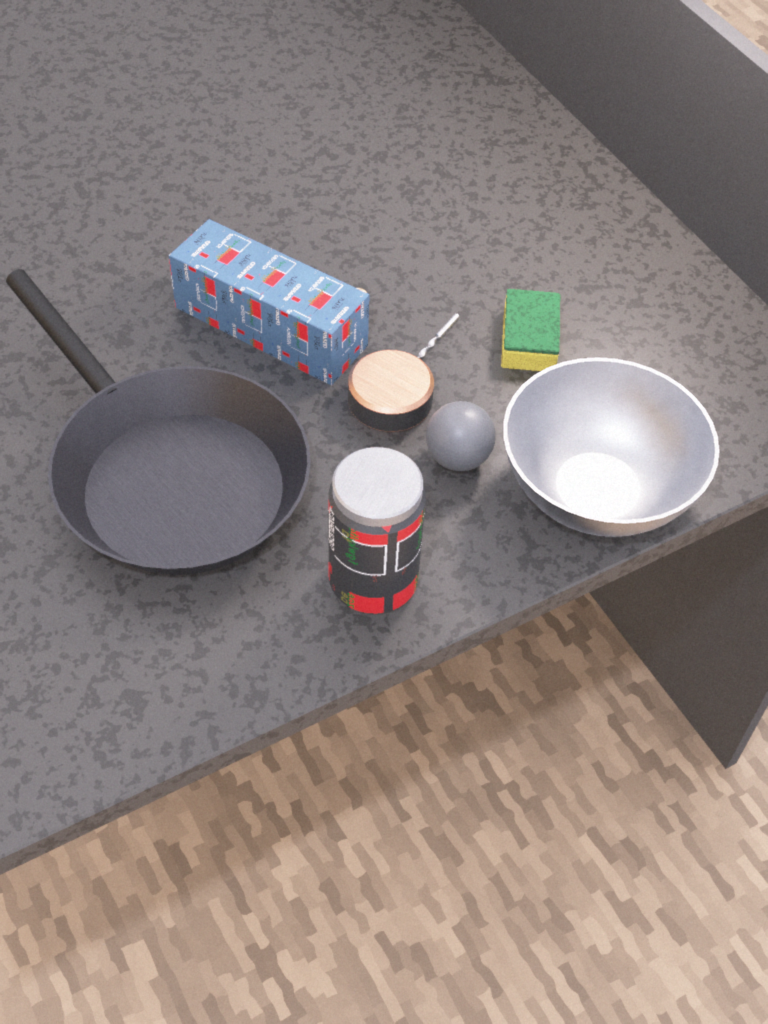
Question: Ranking pixel <636, 737> and the ball at pixel <460, 436> by distance from the camera, which comes out farther?
Answer: pixel <636, 737>

Question: Ranking the jar at pixel <375, 529> and pixel <502, 429> by distance from the camera, which comes out farther?
Answer: pixel <502, 429>

Question: Ranking the can at pixel <390, 390> and pixel <10, 1004> by distance from the camera, which comes out farther?
Answer: pixel <10, 1004>

Question: Ranking pixel <562, 474> and pixel <615, 584> by distance from the camera, which comes out farther?
Answer: pixel <615, 584>

Question: I want to know how far pixel <96, 370> is from the camera. In m, please. Leave out the unit.
Answer: 1.27

Question: What's the z-distance of pixel <230, 463> from the camera? In m, please. Leave out the unit.
Answer: 1.26

